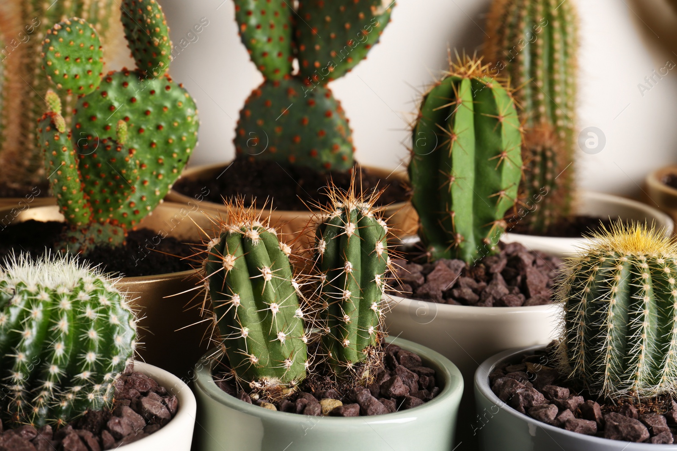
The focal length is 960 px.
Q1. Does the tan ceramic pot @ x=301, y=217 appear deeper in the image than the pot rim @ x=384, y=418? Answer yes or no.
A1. Yes.

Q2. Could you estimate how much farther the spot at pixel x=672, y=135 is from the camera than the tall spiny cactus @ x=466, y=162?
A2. About 6.8 inches.

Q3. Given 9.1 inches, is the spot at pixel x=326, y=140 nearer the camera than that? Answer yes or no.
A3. No.

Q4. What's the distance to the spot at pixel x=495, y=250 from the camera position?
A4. About 16.3 inches.

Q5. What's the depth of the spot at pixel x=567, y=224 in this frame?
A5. About 20.3 inches.

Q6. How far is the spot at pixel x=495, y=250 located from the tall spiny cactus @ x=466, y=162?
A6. About 1.7 inches.

